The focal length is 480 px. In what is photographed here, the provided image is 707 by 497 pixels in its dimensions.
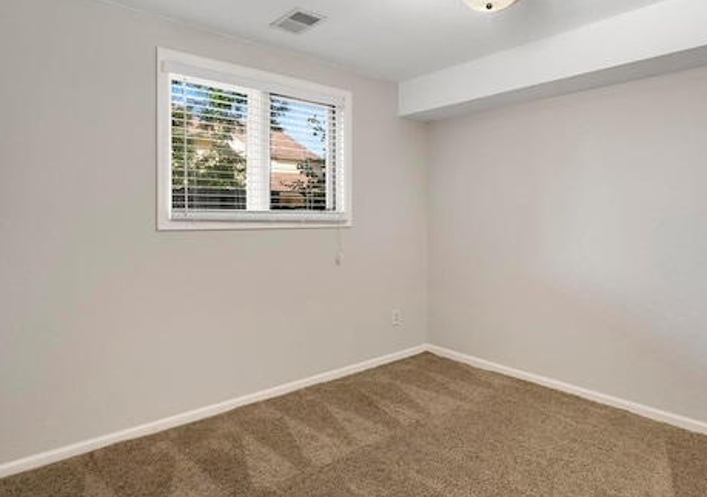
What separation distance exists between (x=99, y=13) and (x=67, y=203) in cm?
99

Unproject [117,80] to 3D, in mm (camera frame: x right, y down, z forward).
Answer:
(-1228, -890, 2646)

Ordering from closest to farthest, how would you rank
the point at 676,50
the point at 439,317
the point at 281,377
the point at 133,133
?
1. the point at 676,50
2. the point at 133,133
3. the point at 281,377
4. the point at 439,317

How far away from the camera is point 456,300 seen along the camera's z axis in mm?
3936

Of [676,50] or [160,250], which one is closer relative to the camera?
[676,50]

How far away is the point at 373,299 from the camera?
3.82 m

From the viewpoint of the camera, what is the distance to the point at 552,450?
241cm

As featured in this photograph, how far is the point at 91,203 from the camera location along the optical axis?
2595mm

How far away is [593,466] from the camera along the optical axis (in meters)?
2.23

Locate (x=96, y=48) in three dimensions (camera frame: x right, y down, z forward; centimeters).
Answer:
(-130, -103, 257)

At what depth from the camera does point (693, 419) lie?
8.35 feet

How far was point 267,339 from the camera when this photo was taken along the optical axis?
3251 mm

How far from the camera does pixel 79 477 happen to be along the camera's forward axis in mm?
2376

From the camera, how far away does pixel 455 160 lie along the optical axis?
3865 millimetres

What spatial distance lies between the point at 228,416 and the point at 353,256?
1380mm

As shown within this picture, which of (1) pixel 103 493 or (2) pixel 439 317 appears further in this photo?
(2) pixel 439 317

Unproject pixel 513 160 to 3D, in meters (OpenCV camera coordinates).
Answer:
(1.20, -0.66, 3.43)

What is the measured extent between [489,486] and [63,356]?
2139 mm

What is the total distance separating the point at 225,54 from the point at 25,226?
1.44 m

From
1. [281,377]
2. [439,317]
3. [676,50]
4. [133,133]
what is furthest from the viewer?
[439,317]

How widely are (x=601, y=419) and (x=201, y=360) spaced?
7.92 feet

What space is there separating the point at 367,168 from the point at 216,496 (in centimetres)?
238

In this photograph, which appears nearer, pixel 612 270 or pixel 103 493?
pixel 103 493
